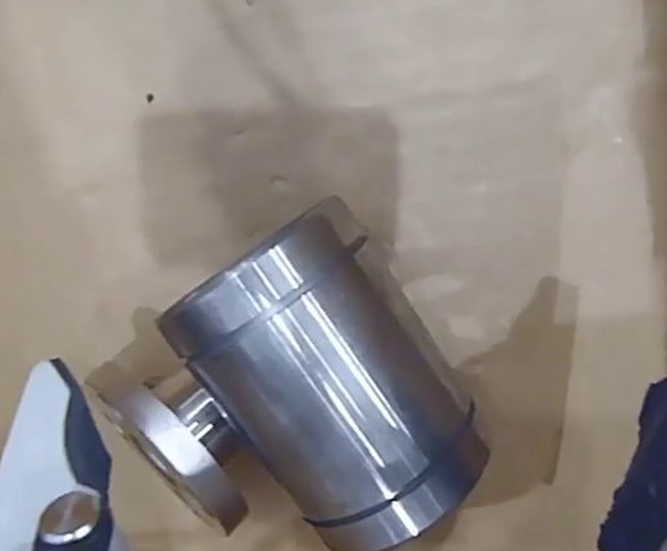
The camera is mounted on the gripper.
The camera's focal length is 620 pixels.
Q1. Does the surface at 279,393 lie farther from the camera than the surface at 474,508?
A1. no

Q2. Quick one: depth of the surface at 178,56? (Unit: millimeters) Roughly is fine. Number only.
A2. 159

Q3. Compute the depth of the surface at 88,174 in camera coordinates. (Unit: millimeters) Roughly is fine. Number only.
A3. 169

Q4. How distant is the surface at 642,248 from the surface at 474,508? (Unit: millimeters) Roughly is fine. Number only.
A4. 92

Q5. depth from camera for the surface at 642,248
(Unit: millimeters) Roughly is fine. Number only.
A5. 156

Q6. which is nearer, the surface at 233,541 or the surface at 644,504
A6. surface at 644,504

